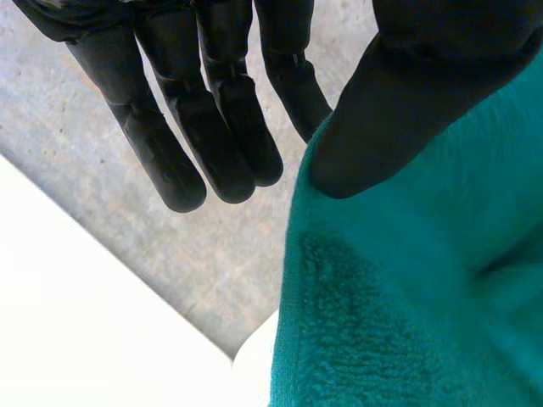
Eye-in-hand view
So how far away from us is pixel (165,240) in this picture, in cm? 67.9 cm, roughly.
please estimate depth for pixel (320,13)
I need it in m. The camera is 0.646 m from pixel (320,13).
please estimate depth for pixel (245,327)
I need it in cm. About 71.8 cm from the camera.
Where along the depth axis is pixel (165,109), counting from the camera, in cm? Looks like 64.6 cm.
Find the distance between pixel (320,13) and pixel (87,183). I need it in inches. I'd say 22.2 in.
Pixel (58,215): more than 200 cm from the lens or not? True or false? False.
